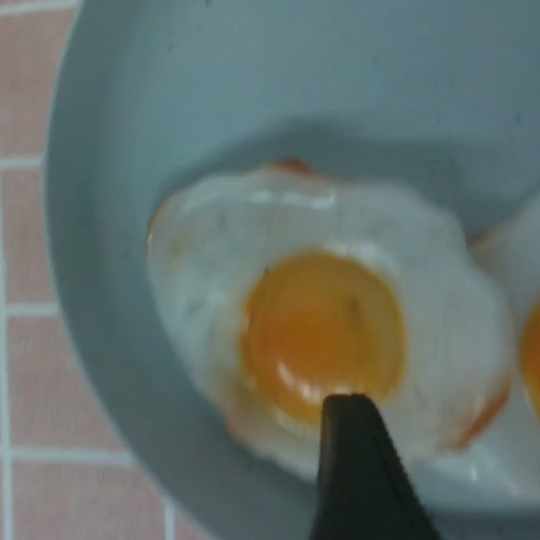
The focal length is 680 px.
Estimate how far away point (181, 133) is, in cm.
17.5
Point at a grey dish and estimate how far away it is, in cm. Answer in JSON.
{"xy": [472, 98], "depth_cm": 15.7}
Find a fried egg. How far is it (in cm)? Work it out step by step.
Pixel: (325, 297)
Edge pixels: (171, 342), (498, 288)
Apparent size = √((498 − 171)² + (342 − 288)²) = 331 px
Actual size ≈ 7.9 cm
Distance = focal length × actual size ÷ apparent size = 680 × 7.9 ÷ 331 = 16.2 cm
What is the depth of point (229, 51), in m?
0.170
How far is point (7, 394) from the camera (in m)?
0.196
